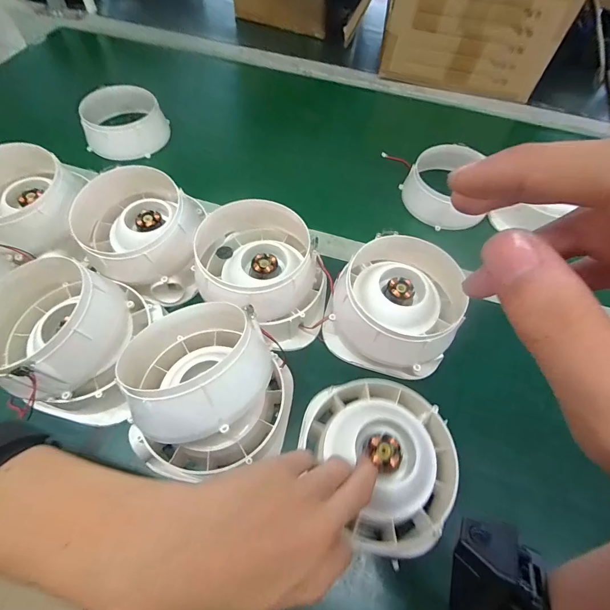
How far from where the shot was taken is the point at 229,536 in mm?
168

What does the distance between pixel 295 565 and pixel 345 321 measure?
22.1cm

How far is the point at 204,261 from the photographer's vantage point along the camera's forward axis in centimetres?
39.6

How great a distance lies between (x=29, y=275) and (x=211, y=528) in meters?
0.312

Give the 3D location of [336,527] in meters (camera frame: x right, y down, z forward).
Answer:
(0.018, 0.128, 0.206)

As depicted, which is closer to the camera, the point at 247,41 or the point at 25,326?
the point at 25,326

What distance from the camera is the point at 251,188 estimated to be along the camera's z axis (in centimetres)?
120.0

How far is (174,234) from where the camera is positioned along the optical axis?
36.6cm

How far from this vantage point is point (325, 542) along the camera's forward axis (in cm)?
19.6

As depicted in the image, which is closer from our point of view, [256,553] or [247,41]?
[256,553]

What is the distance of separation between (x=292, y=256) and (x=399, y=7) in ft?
1.711

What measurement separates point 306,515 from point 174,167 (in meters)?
1.095

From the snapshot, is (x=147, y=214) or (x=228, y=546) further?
(x=147, y=214)

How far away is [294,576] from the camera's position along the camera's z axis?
0.180m

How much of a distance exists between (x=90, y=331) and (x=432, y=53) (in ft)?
2.355

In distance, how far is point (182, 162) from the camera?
1077 millimetres

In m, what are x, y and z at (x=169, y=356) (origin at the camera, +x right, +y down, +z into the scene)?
(-0.128, 0.048, 0.339)

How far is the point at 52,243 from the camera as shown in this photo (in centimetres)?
38.6

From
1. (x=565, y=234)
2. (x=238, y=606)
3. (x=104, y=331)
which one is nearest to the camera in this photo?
(x=565, y=234)

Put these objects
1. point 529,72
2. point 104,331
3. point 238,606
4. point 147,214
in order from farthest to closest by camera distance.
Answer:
1. point 529,72
2. point 147,214
3. point 104,331
4. point 238,606

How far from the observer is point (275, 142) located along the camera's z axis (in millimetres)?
1107

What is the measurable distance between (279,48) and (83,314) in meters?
0.790

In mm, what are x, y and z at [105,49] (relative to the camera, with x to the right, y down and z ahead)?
(-478, -610, 858)
